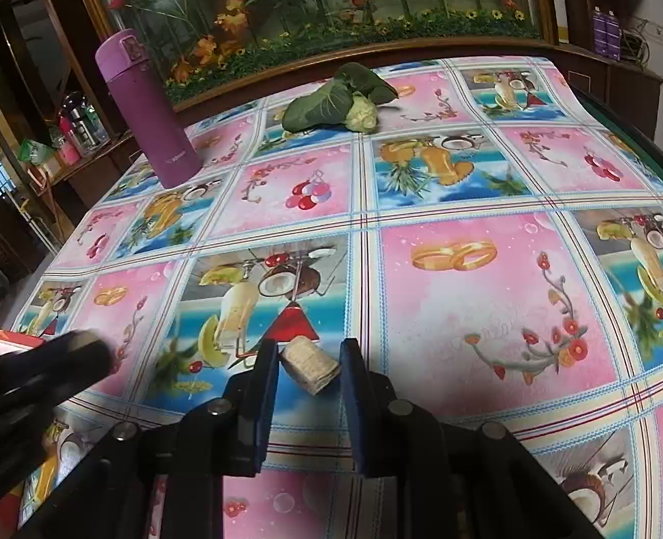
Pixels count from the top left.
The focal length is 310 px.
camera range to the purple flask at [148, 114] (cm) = 29.7
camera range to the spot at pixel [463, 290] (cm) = 16.1
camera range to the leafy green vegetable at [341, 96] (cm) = 30.9
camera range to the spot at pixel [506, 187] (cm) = 21.1
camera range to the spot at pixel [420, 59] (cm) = 90.8
